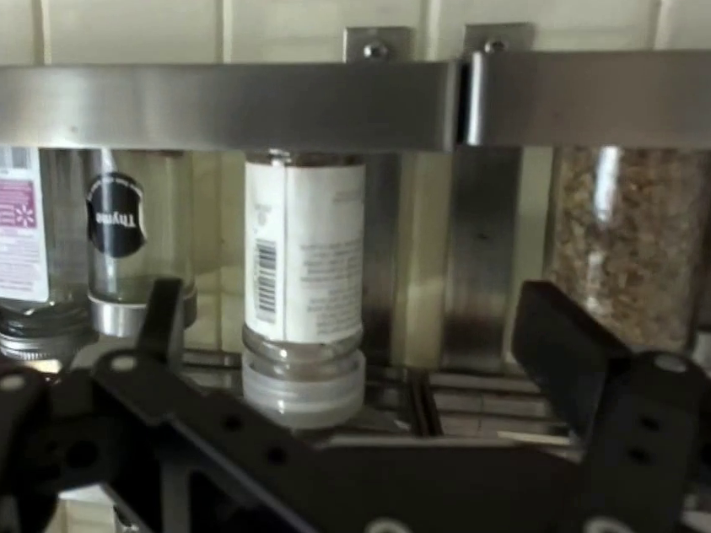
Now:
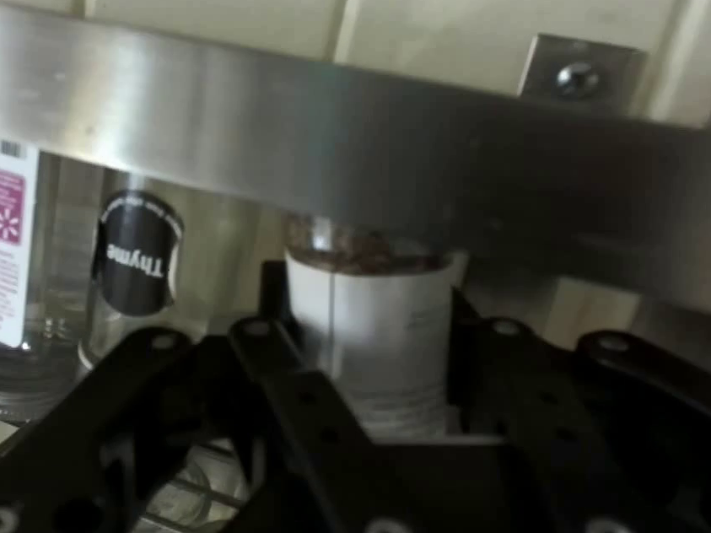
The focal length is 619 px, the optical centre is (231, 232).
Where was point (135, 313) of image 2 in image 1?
[123, 255]
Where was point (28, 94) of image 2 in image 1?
[36, 116]
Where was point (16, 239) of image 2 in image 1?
[33, 224]
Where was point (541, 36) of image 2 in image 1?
[348, 29]
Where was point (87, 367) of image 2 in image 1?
[97, 303]
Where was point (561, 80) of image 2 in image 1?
[366, 54]
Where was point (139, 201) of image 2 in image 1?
[111, 179]
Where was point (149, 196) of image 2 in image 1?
[116, 175]
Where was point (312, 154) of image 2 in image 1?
[203, 116]
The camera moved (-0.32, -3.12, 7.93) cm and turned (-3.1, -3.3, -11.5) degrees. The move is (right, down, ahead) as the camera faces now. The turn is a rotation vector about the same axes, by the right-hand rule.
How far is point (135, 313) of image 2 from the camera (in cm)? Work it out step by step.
Same point in image 1: (123, 255)
Lens distortion: small
With the camera's turn undone = (123, 255) rotated by (3.1, 3.3, 11.5) degrees = (160, 203)
Disparity in y = 203 − 313 = -110 px
Pixels from centre = 203 − 232 = -29 px
Depth = (focal length × move down − pixels from centre × move ahead) ÷ disparity = (619 × (-3.12) − (-29) × 7.93) ÷ (-110) = (-1931.28 − (-229.97)) ÷ (-110) = -1701.31 ÷ (-110) = 15.5 cm
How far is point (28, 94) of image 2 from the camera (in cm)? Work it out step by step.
Same point in image 1: (36, 116)
Lens distortion: small
With the camera's turn undone = (36, 116) rotated by (3.1, 3.3, 11.5) degrees = (102, 50)
Disparity in x = 102 − 28 = 74 px
Pixels from centre = 102 − 231 = -129 px
Depth = (focal length × move right − pixels from centre × move ahead) ÷ disparity = (619 × (-0.32) − (-129) × 7.93) ÷ 74 = (-198.08 − (-1022.97)) ÷ 74 = 824.89 ÷ 74 = 11.1 cm
